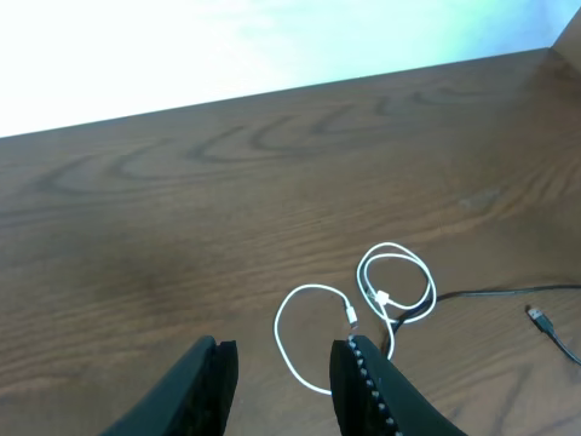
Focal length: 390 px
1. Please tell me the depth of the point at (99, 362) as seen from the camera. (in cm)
39.2 centimeters.
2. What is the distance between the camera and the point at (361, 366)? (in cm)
7.8 centimeters.
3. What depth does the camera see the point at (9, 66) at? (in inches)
18.3 inches.
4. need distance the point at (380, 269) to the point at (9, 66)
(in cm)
52.2 centimeters.
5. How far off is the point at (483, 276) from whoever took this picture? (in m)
0.530 meters.
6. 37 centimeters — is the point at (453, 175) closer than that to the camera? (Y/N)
N.
